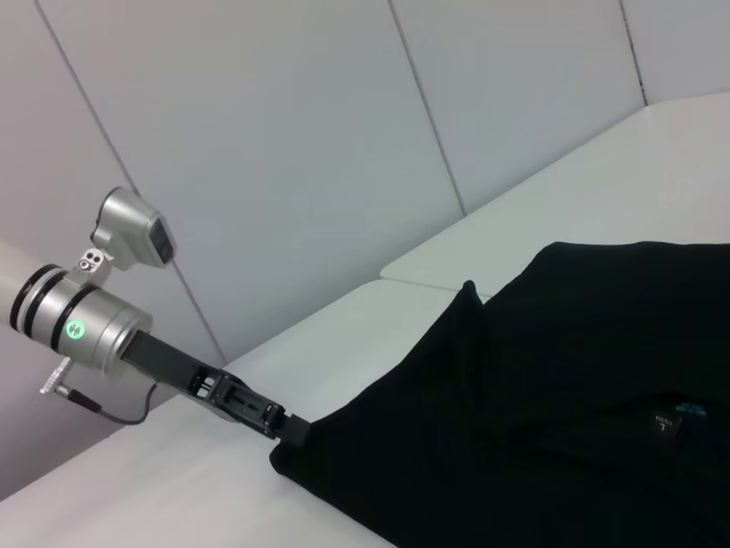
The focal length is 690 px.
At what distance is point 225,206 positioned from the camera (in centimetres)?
85.8

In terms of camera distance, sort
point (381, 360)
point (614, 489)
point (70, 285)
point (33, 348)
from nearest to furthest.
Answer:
point (614, 489) < point (70, 285) < point (381, 360) < point (33, 348)

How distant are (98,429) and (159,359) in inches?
14.07

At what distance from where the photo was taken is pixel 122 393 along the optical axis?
2.755 ft

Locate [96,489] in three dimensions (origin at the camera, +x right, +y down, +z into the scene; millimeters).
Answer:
(-262, 203, 663)

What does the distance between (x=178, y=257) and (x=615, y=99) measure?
0.73 m

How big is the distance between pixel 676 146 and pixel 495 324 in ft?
1.48

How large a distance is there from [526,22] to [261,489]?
0.78m

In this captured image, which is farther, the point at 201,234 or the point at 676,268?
the point at 201,234

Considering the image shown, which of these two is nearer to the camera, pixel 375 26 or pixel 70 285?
pixel 70 285

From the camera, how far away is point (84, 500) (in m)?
0.65

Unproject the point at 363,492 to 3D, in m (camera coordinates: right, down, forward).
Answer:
(-0.006, 0.148, 0.474)

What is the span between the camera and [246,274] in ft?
2.90

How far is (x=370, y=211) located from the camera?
0.95m

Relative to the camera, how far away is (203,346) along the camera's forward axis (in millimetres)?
873

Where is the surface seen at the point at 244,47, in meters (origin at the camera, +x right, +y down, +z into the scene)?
(-0.153, -0.275, 0.839)

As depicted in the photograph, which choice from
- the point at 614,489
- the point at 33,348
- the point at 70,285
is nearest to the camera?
the point at 614,489

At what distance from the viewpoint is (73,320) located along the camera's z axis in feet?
1.71

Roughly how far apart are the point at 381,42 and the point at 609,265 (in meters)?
0.45

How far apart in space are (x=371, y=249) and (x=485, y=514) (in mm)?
575

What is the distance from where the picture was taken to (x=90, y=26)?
764 millimetres

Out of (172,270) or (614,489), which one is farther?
(172,270)

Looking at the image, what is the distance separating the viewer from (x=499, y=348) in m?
0.59
